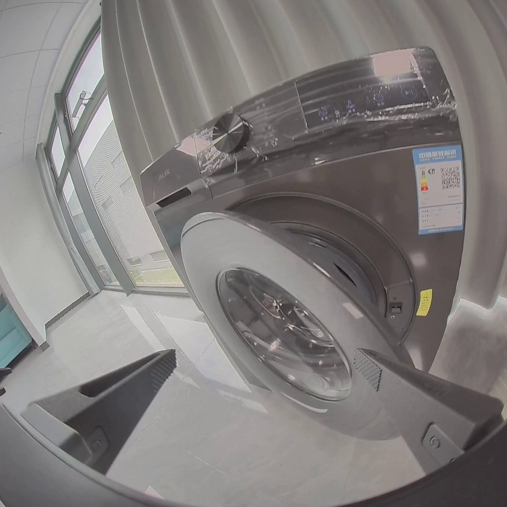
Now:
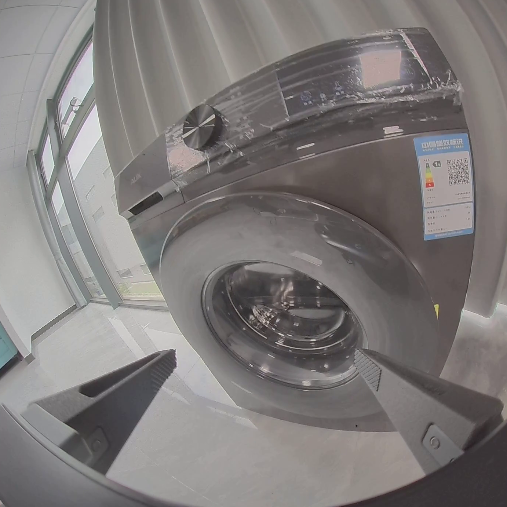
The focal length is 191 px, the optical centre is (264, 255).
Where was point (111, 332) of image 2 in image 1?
[124, 318]
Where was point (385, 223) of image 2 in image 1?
[385, 220]
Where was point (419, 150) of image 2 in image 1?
[417, 160]
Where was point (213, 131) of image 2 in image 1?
[241, 138]
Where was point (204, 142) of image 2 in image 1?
[234, 147]
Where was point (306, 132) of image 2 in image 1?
[322, 143]
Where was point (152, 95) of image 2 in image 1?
[166, 90]
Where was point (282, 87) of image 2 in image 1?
[302, 102]
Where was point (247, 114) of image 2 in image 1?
[271, 124]
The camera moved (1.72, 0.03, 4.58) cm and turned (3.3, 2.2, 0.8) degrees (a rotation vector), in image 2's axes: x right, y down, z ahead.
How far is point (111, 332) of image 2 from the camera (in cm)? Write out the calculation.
In image 1: (124, 318)
Lens distortion: too large to triangulate
Depth ~ 143.1 cm
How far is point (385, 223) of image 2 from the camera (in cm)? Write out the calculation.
In image 1: (385, 220)
Lens distortion: too large to triangulate
Depth ~ 18.6 cm
